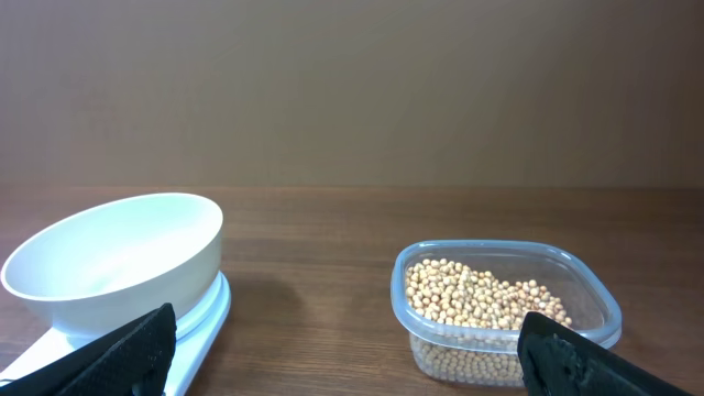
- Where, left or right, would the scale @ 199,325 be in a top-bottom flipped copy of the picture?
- Left.
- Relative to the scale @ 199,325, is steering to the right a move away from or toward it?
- Away from.
